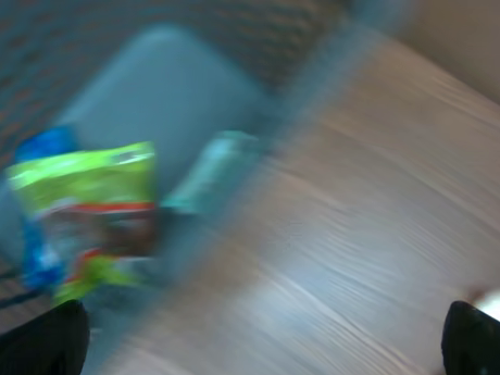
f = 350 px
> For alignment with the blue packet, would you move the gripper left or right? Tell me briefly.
From what I can see, left.
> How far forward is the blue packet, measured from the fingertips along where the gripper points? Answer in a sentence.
The blue packet is 0.335 m ahead.
